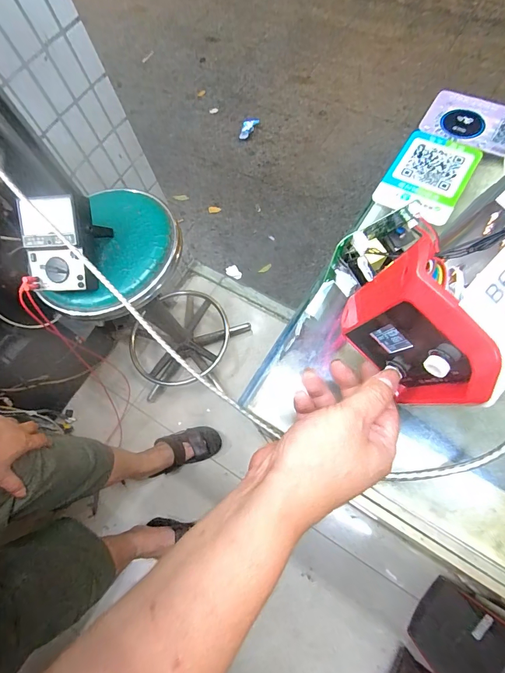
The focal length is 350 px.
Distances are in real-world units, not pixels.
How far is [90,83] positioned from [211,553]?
913mm

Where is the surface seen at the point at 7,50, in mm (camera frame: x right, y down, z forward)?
(-418, -489, 605)

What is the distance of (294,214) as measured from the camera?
1.688 metres

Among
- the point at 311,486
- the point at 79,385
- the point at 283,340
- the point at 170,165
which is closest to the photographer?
the point at 311,486

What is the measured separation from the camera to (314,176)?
1783mm

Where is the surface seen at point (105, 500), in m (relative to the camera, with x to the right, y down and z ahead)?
(-0.510, 0.568, 1.224)

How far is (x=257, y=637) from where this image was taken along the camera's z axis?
1061 mm

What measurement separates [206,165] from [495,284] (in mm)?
1926

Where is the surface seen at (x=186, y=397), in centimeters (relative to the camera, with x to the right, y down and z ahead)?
(-23.9, 22.2, 128.8)

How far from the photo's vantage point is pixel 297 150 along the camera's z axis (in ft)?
6.173

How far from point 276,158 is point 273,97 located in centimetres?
47.3

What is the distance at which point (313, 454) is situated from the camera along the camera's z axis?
23.0 cm

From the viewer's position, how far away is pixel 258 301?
1.382 metres

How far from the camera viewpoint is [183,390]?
1.311 meters

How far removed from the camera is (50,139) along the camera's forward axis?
73.9 centimetres

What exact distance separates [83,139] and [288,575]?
129.9 centimetres

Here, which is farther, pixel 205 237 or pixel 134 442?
pixel 205 237

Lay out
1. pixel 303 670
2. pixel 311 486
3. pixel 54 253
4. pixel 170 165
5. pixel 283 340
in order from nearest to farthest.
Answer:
pixel 311 486
pixel 283 340
pixel 54 253
pixel 303 670
pixel 170 165

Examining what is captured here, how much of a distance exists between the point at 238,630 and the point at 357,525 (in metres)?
1.069

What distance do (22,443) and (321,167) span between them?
1.770 metres

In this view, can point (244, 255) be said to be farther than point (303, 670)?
Yes

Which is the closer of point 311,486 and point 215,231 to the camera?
point 311,486

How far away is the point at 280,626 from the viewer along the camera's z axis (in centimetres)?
105.4
